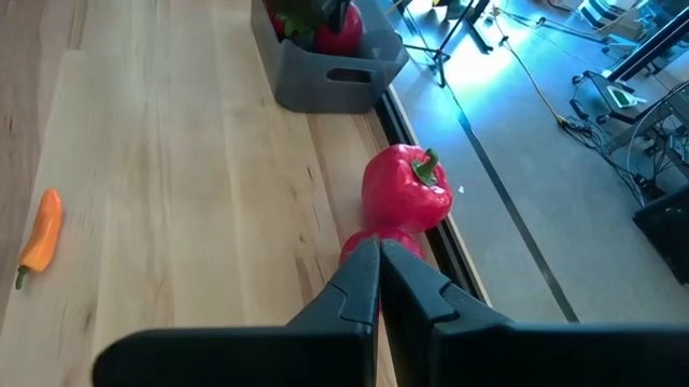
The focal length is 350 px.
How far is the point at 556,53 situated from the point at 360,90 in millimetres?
3843

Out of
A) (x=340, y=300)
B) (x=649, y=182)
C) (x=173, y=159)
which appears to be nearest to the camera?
(x=340, y=300)

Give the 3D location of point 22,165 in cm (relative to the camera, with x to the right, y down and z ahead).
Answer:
(-24.1, -2.2, 25.2)

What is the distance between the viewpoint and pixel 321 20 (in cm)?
30.5

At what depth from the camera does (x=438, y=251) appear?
13.45 inches

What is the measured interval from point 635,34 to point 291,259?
5.35 meters

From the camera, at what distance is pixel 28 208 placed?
0.24 meters

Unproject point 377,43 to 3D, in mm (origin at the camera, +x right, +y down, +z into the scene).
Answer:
(30, -182, 417)

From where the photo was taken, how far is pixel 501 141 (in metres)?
2.17

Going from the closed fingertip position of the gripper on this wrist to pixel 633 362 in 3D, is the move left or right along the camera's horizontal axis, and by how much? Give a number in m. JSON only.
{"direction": "right", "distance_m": 0.018}

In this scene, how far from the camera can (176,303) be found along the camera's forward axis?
239mm

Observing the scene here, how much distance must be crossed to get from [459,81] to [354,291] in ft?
8.54

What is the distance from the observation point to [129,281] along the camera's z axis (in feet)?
0.77

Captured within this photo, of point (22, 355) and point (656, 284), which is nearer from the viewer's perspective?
point (22, 355)

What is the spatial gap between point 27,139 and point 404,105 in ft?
6.15

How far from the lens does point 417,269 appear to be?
0.268 ft

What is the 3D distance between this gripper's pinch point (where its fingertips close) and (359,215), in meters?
0.23

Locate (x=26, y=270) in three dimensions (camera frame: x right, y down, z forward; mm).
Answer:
(-204, 47, 216)

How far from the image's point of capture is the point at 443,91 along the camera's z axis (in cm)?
226.0

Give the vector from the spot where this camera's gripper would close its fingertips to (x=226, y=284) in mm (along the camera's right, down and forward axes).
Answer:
(-104, 48, 149)

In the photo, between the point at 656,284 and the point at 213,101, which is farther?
the point at 656,284

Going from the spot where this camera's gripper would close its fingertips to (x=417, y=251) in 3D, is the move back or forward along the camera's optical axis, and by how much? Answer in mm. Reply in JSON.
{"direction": "forward", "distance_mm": 155}

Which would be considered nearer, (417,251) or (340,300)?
(340,300)

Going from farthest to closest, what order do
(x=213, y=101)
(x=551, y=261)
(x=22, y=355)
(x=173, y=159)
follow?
1. (x=551, y=261)
2. (x=213, y=101)
3. (x=173, y=159)
4. (x=22, y=355)

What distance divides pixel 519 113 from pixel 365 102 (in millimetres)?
2418

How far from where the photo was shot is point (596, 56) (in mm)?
3794

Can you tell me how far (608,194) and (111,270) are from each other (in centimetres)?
274.2
